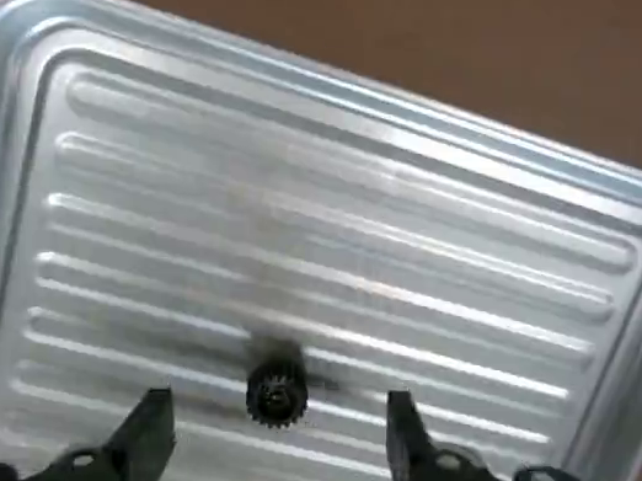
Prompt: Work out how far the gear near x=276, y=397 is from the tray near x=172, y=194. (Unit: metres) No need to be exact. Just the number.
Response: 0.08

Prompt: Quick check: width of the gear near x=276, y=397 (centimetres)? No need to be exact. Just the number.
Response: 2

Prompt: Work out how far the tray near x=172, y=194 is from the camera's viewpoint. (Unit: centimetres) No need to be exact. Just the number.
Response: 16

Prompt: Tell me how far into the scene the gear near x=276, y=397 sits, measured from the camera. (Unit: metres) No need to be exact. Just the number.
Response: 0.16

